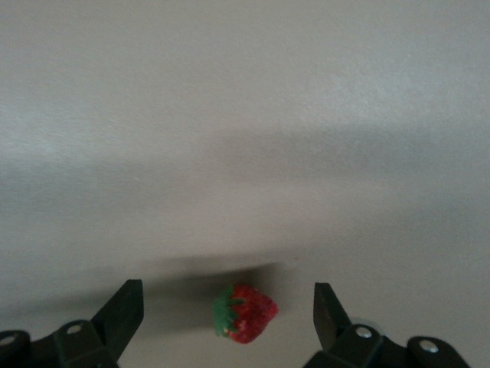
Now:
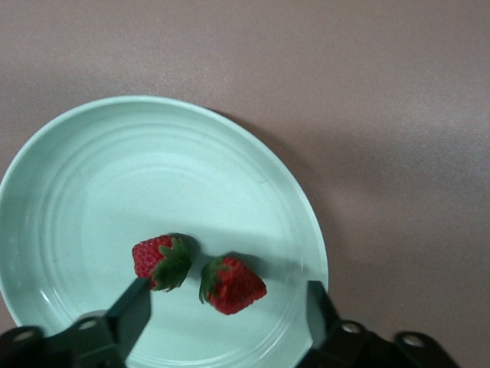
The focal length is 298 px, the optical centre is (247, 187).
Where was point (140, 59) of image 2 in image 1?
out of view
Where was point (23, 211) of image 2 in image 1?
out of view
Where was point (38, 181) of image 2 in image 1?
out of view
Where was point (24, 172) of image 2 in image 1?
out of view
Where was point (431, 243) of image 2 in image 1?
out of view
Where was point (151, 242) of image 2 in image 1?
out of view
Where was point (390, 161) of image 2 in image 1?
out of view
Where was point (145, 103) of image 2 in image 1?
out of view
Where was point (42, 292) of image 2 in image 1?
out of view
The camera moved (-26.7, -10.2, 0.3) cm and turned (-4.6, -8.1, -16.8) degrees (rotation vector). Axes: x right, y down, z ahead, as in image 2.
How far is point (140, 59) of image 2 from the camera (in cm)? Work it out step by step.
Same point in image 1: out of view, so can't triangulate
Depth by eye ~ 17.0 cm
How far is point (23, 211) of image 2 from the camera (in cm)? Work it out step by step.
Same point in image 1: out of view, so can't triangulate
Depth by eye ~ 18.0 cm
